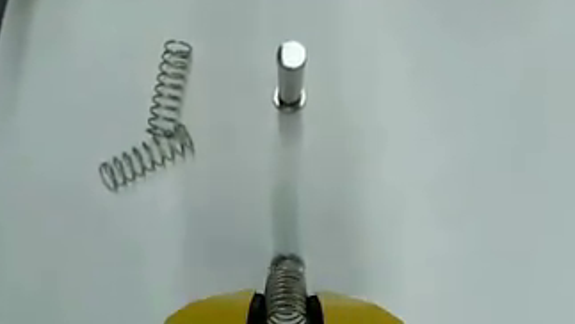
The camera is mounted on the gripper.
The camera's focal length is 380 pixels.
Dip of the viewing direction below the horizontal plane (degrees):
82
